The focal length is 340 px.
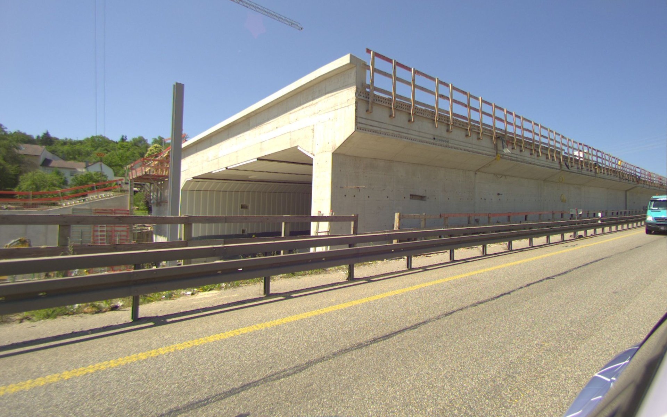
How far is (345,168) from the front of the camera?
12.4 metres

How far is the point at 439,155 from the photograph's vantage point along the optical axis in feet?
49.7

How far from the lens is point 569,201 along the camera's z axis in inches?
1127

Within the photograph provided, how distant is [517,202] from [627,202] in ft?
109

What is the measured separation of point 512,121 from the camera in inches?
739

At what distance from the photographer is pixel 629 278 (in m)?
7.22

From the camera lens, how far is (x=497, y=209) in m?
20.1

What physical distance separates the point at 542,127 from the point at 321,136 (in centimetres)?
1626

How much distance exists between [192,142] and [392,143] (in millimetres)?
15148

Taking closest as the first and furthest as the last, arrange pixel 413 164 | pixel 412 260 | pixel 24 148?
pixel 412 260 → pixel 413 164 → pixel 24 148

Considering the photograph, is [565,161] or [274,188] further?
[274,188]

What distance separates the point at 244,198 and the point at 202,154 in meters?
6.95

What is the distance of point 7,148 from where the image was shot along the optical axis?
57.2 m

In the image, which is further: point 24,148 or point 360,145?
point 24,148

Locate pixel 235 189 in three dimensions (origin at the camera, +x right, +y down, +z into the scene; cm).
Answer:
(-743, -116, 2749)

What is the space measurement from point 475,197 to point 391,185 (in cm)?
682

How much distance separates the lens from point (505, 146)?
1736 cm

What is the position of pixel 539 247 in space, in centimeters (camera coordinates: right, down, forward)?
(788, 154, 1292)

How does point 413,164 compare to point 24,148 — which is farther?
point 24,148

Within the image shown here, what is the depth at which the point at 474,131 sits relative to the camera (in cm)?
1631

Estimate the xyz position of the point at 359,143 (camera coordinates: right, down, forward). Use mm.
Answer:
(1036, -2048, 11982)

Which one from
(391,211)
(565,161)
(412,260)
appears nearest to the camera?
(412,260)

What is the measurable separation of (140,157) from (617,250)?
27837 millimetres
